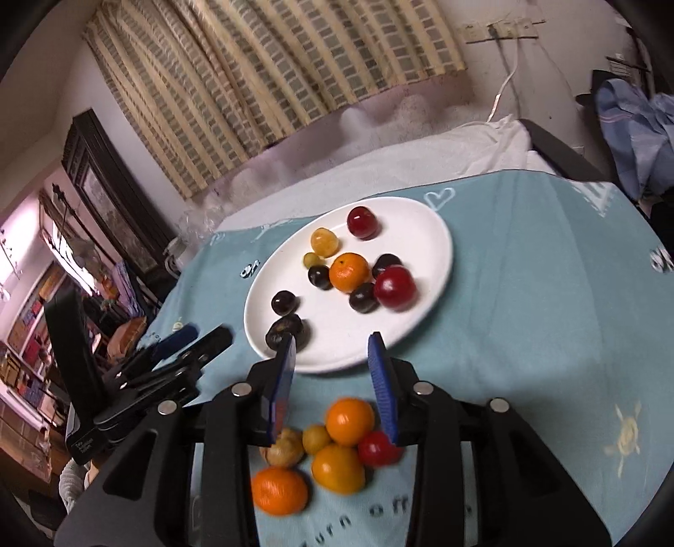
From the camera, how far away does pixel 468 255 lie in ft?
0.76

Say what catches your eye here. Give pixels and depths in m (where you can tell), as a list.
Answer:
- white plate (434, 227): 0.263 m
- large dark fruit (284, 330)

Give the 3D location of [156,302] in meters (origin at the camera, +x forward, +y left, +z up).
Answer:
(1.803, 1.493, -0.236)

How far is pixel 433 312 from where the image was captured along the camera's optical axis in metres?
0.22

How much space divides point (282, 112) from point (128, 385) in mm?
903

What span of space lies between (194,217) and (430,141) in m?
1.20

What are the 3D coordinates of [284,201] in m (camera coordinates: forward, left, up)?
(0.617, 0.122, 0.183)

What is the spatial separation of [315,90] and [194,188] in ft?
2.67

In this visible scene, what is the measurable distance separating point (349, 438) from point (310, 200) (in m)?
0.48

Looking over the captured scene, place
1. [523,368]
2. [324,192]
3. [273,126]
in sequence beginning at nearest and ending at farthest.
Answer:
[523,368]
[324,192]
[273,126]

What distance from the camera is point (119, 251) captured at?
147.0cm

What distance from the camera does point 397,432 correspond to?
6.4 cm

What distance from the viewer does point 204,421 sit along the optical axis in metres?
0.06

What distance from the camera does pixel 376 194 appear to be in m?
0.42

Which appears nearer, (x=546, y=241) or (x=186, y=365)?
(x=186, y=365)

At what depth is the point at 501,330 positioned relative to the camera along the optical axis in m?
0.17

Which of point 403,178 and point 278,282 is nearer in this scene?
point 278,282

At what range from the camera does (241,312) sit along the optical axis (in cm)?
37.4
